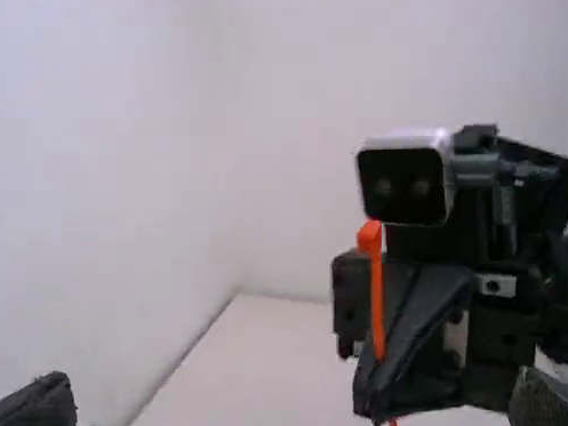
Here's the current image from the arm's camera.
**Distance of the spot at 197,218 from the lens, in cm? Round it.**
91

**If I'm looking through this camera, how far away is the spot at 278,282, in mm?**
1078

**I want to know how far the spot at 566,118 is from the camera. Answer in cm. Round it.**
84

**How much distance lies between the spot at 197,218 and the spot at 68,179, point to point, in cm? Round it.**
37

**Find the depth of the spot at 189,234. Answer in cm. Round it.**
88

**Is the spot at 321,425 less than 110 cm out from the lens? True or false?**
true

